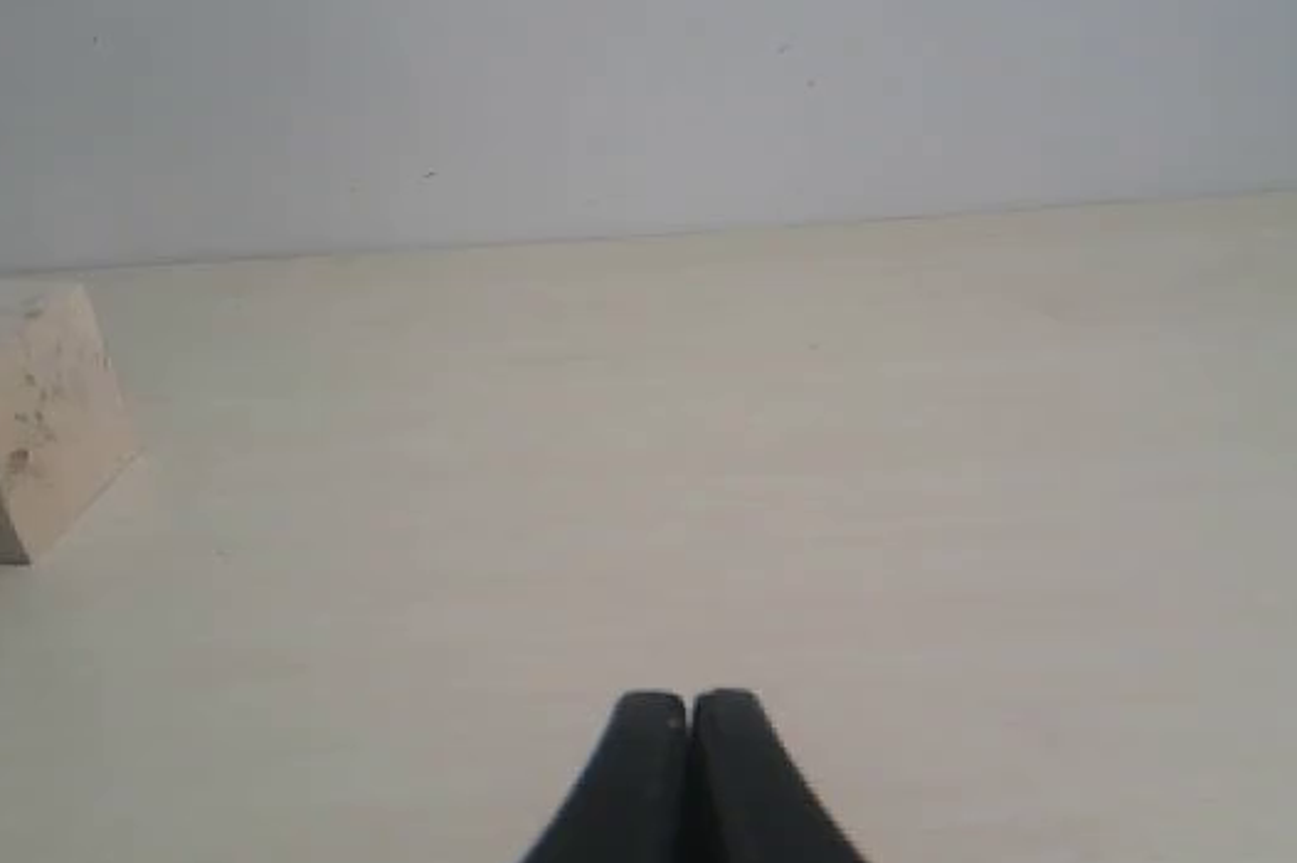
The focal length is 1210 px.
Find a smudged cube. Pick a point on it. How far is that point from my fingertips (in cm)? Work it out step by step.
Where the fingertips would meet: pixel (676, 764), depth ≈ 12.0 cm
Smudged cube: pixel (3, 422), depth ≈ 43.4 cm
Forward = object depth − fingertip depth = 43.4 − 12.0 = 31.4 cm
Right of the fingertips ≈ -24.0 cm
Down from the fingertips ≈ -3.9 cm
Straight-line distance = √(forward² + right² + down²) = √(31.4² + (-24.0)² + (-3.9)²) = 39.7 cm
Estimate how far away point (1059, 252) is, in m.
0.635
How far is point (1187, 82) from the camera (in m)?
0.638
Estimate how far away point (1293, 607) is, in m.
0.403
